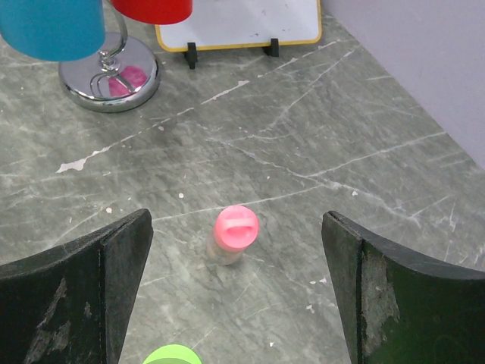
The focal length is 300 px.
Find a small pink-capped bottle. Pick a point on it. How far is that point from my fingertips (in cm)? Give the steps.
Where the fingertips would meet: pixel (242, 213), depth ≈ 14.9 cm
Small pink-capped bottle: pixel (236, 227), depth ≈ 27.7 cm
Ahead = object depth - fingertip depth = 27.7 - 14.9 = 12.8 cm
Right of the fingertips ≈ -0.7 cm
Down from the fingertips ≈ 2.8 cm
Distance = √(ahead² + right² + down²) = √(12.8² + (-0.7)² + 2.8²) = 13.1 cm
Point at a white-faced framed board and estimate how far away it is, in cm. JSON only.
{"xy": [220, 24], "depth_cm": 49.4}
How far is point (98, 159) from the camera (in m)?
0.41
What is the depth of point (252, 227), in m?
0.28
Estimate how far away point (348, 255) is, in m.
0.11
